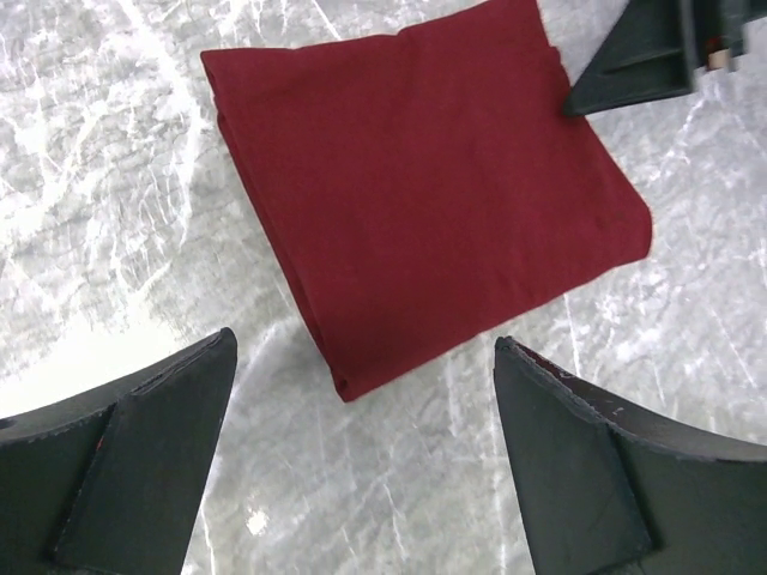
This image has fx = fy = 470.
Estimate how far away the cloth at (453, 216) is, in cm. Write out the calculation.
Real size ≈ 21.0 cm
Endpoints: (368, 37), (503, 322)
Apparent size = √((503 − 368)² + (322 − 37)²) = 315 px
Distance = focal length × real size / apparent size = 470 × 21.0 / 315 = 31.3 cm
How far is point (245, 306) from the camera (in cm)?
27.0
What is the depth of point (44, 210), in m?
0.243
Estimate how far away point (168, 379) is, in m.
0.103
